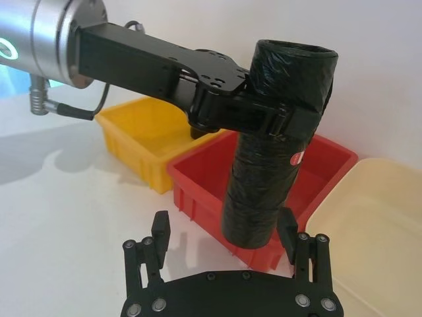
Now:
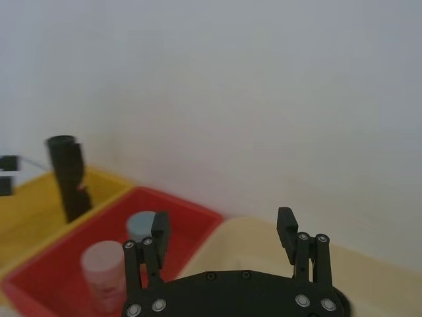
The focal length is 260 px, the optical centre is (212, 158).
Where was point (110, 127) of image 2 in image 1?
hidden
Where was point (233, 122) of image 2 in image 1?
out of view
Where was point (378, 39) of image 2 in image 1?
out of view
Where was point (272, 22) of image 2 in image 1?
out of view
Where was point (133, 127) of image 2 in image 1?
hidden
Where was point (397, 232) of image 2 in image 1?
out of view
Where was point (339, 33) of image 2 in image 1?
out of view
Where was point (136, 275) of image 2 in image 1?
on the gripper
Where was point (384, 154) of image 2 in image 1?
out of view
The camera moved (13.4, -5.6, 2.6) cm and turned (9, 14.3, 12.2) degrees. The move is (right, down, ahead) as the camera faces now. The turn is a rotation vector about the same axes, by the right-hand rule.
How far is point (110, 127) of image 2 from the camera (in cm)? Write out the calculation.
In image 1: hidden, so can't triangulate
Depth ≈ 48.2 cm
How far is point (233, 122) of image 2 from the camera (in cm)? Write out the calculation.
In image 1: out of view, so can't triangulate
Depth ≈ 36.3 cm
